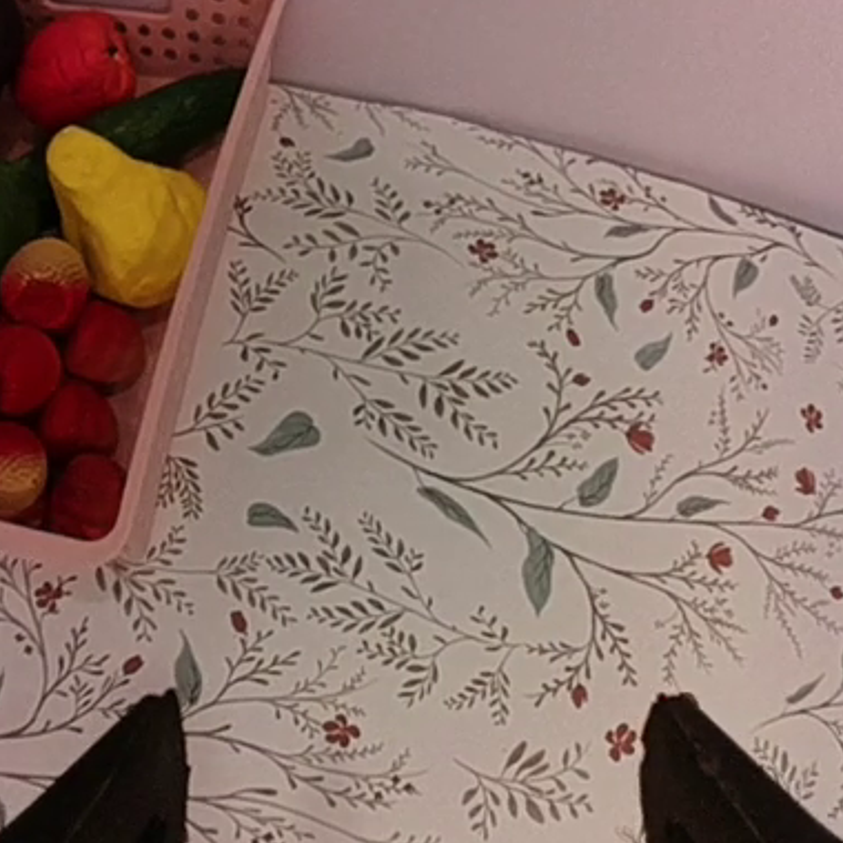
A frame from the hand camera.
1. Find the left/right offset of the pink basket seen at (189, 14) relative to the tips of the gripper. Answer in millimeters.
120 millimeters to the left.
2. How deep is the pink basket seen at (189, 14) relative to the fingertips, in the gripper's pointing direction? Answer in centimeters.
34.1 centimeters.
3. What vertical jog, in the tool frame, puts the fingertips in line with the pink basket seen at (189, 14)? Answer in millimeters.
94 millimeters up.
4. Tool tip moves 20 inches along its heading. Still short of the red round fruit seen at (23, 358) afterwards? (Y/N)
N.
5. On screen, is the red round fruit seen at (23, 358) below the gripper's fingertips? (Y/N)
N.
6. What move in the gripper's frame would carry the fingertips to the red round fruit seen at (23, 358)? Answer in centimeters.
15.3 centimeters to the left, 3.1 centimeters down and 18.0 centimeters forward.
